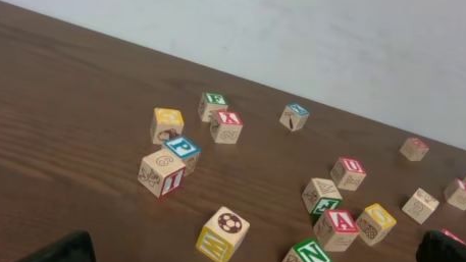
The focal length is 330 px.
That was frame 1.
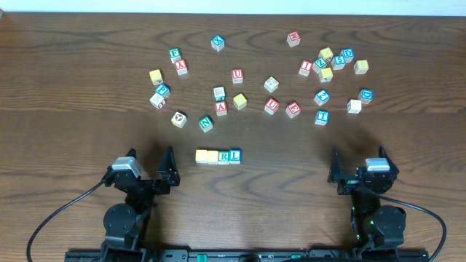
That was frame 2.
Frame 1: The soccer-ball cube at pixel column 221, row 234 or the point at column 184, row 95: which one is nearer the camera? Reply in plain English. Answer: The soccer-ball cube at pixel column 221, row 234 is in front.
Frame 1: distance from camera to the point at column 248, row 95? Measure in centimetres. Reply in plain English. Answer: I'd estimate 56.2cm.
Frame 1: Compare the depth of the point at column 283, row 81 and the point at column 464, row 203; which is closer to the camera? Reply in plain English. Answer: It's the point at column 464, row 203.
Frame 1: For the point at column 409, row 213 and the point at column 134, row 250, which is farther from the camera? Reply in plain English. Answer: The point at column 409, row 213 sits farther back.
